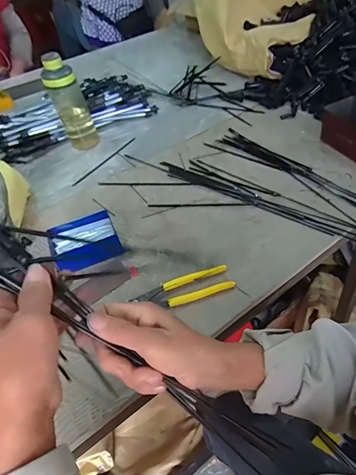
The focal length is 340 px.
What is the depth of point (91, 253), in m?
0.560
